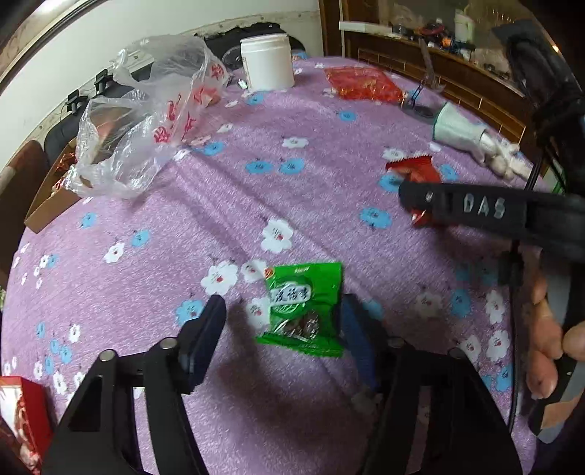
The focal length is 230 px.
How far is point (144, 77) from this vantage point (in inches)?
33.52

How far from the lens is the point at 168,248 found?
16.1cm

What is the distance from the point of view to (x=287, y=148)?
214mm

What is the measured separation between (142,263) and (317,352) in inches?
5.75

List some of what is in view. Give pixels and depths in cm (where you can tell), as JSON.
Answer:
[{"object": "purple flowered tablecloth", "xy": [256, 183], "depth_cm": 19.0}, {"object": "cardboard box", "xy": [48, 208]}, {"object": "red packet", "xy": [417, 172], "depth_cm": 13.7}, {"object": "red foil bag", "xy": [366, 84], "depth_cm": 28.7}, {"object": "green snack packet", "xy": [305, 307], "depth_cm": 11.1}, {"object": "white jar", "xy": [267, 62], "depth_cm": 27.8}]

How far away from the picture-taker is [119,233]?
17.8 cm

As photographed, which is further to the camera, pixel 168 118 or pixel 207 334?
pixel 168 118

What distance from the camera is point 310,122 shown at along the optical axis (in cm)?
24.1

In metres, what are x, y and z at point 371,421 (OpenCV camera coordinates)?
(0.047, 0.095, 0.082)

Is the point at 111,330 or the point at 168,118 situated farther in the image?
the point at 168,118

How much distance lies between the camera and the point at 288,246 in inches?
5.87

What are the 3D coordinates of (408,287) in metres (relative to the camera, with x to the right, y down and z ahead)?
(0.079, 0.030, 0.123)

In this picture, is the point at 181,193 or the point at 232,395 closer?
the point at 232,395

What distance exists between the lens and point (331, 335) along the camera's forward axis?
10.3cm

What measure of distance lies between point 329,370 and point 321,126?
0.241m

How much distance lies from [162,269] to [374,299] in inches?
5.79

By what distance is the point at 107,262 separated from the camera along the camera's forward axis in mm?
160

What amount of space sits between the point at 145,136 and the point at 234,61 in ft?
1.107
